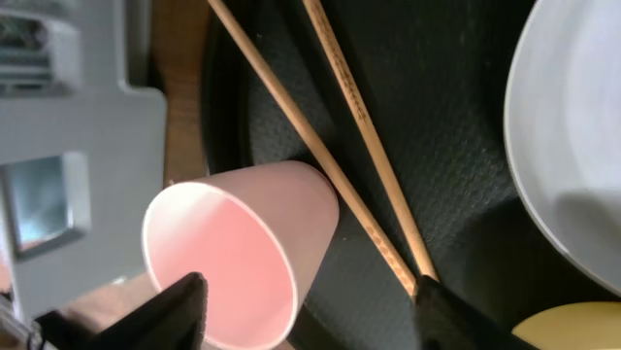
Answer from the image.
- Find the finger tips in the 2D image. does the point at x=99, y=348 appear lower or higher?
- Lower.
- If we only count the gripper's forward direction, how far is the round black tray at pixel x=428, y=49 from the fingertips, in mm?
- 89 mm.
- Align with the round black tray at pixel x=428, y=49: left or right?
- Right.
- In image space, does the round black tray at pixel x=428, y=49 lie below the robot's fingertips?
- No.
